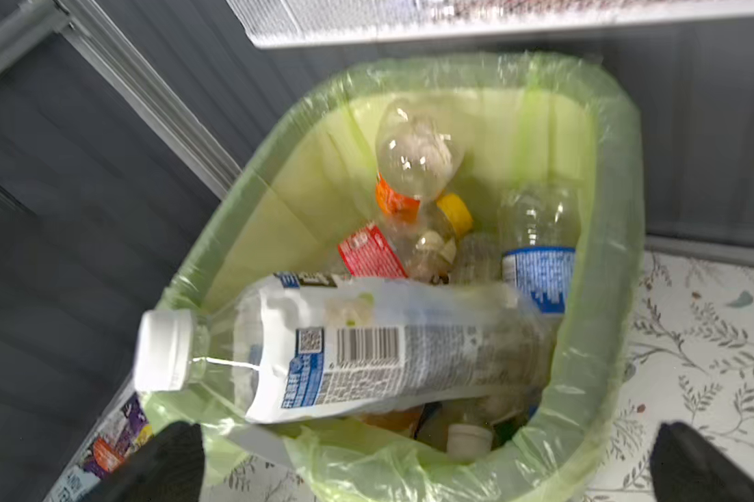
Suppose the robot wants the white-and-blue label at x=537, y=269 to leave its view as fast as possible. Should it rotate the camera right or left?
left

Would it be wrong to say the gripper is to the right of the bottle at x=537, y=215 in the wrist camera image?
yes

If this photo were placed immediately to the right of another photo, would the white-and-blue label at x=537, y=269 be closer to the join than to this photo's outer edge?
no

